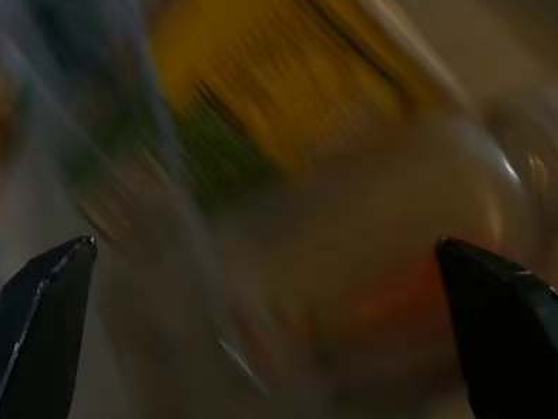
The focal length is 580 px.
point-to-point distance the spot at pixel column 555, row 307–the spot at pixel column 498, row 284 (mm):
8
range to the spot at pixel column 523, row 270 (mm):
91
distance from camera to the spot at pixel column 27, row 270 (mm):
91
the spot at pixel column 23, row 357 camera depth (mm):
72
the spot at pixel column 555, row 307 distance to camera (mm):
83
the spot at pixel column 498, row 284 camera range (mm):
88
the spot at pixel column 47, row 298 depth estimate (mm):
81
